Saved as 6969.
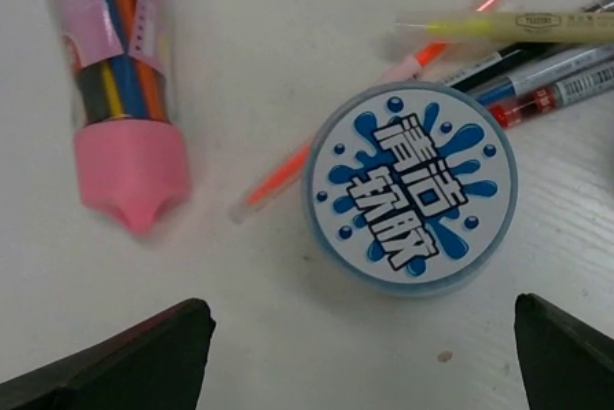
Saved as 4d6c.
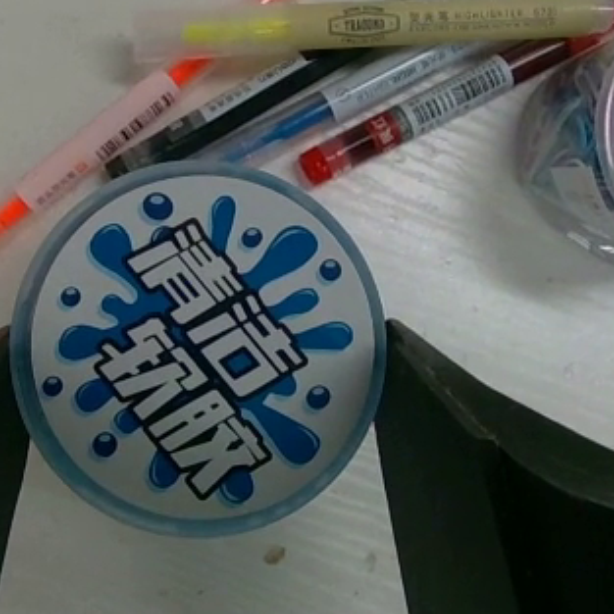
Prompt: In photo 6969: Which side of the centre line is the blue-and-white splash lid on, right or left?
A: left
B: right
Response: B

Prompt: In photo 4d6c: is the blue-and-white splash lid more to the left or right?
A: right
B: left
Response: B

